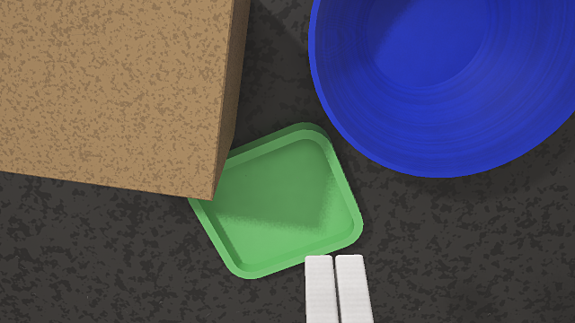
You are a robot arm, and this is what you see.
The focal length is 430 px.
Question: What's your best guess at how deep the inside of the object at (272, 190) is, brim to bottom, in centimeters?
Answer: approx. 0.9 cm

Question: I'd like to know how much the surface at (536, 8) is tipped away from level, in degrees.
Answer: approx. 55 deg

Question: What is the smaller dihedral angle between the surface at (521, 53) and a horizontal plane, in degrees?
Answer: approx. 55 deg

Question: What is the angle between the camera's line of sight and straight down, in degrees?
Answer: approx. 23 deg

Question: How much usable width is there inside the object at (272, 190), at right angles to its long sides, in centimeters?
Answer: approx. 7.9 cm

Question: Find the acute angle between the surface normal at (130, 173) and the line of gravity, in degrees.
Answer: approx. 0 deg

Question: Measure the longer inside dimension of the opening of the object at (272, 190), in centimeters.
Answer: approx. 8.8 cm

